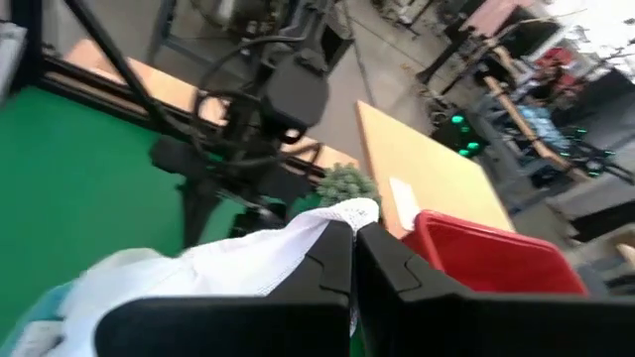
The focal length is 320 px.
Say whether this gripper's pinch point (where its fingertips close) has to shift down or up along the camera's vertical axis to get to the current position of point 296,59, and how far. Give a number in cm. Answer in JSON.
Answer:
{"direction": "up", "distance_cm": 13.3}

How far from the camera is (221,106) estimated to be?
742 mm

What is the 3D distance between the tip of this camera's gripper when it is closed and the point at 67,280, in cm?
46.5

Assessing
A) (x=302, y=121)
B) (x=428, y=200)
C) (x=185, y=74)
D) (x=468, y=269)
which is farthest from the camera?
(x=185, y=74)

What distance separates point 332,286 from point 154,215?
541 mm

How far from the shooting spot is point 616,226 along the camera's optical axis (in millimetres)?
3369

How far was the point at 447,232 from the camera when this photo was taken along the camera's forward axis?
1.981 feet

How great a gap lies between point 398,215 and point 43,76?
32.08 inches

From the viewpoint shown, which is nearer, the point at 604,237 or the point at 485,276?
the point at 485,276

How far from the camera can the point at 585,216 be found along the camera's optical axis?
3583 millimetres

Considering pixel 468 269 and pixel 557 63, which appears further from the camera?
pixel 557 63

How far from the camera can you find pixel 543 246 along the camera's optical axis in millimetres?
747

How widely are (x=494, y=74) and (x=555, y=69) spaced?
622mm

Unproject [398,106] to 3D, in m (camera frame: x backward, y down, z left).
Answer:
(-3.580, -0.796, -0.921)

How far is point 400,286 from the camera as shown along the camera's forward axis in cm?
6.1

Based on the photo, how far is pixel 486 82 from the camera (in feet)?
11.012

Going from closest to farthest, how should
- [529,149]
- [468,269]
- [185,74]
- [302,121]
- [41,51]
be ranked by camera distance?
[302,121] < [41,51] < [468,269] < [185,74] < [529,149]

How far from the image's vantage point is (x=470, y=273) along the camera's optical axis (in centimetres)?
74.9

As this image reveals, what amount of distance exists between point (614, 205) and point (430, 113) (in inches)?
84.81

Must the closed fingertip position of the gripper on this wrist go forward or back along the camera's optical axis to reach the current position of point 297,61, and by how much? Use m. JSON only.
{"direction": "forward", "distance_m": 0.202}

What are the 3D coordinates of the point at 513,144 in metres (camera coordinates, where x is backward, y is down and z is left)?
(-3.153, -0.334, -1.953)

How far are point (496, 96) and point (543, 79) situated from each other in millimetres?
667

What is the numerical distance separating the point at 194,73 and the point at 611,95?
357.3 cm

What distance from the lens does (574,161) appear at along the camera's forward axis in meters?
2.874

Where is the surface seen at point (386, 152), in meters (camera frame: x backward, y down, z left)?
(-1.049, -0.084, -0.231)

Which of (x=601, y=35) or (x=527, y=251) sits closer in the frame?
(x=527, y=251)

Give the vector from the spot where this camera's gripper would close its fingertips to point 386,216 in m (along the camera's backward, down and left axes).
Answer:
(-0.731, 0.082, -0.174)
